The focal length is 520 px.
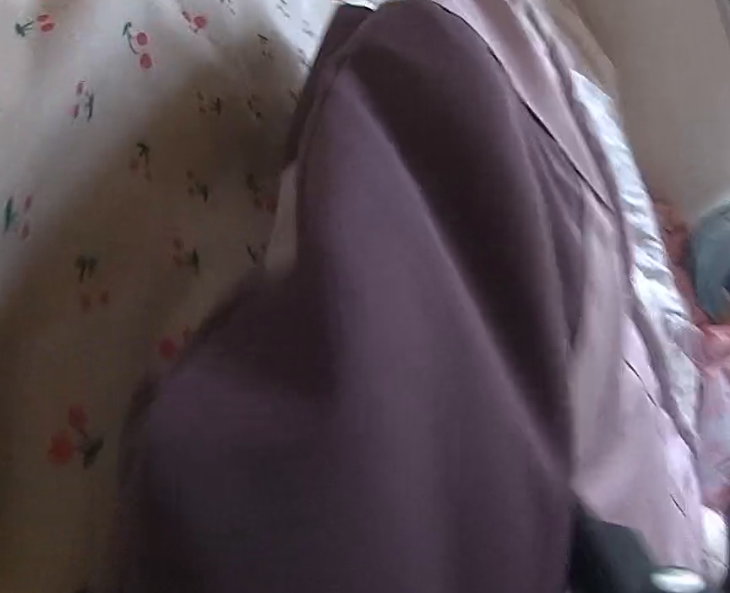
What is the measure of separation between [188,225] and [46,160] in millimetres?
55

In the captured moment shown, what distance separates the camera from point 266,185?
0.631 feet

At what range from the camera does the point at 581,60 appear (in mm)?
889

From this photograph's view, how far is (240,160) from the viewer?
0.184m

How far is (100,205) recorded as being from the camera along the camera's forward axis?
0.125 metres

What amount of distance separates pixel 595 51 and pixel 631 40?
0.153 meters

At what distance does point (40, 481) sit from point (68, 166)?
0.075m

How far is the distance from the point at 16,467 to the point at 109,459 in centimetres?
2.5

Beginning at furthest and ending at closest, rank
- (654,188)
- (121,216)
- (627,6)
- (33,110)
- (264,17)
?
(654,188) > (627,6) > (264,17) > (121,216) > (33,110)

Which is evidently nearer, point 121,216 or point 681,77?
point 121,216

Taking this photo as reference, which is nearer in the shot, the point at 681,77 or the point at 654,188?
the point at 681,77

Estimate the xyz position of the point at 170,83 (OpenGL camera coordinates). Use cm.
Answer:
(-6.5, 7.2, -15.6)

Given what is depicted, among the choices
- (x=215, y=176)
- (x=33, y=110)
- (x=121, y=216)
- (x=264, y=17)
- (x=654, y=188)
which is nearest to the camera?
(x=33, y=110)

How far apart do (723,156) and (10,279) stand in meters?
1.474

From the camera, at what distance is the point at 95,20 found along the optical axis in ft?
0.407

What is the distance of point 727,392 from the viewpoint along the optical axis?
0.976 m

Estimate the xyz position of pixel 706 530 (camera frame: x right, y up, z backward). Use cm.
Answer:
(56.5, -37.3, -65.9)

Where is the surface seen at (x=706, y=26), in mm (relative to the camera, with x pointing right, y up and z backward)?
(761, 649, -886)

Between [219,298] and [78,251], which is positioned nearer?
[78,251]

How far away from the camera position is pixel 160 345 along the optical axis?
133 millimetres

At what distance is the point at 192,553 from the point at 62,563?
0.056 meters

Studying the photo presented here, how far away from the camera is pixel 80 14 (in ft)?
0.392

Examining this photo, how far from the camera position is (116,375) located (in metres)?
0.118
